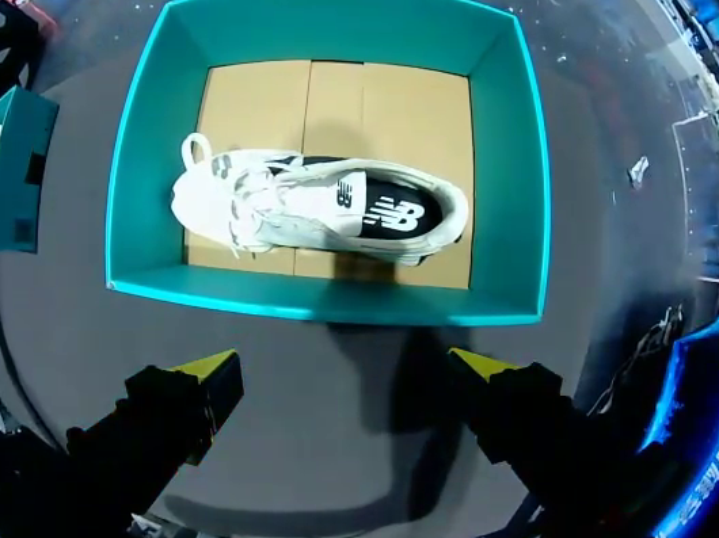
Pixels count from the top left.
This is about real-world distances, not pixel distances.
Based on this photo, what's the distance between the point at (465, 321) and the point at (345, 389)? Answer: 20.5 cm
Find the depth of the point at (345, 389). Answer: 34.0 cm
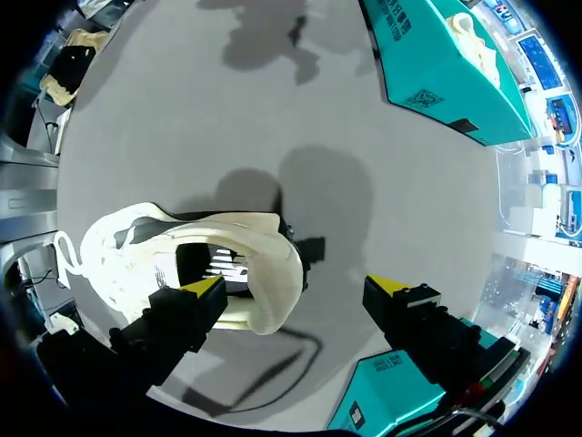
Based on this photo, what's the distance between the point at (353, 258) and the point at (278, 165)? Answer: 13.8 cm
Find the depth of the point at (178, 342). Answer: 5.1 cm
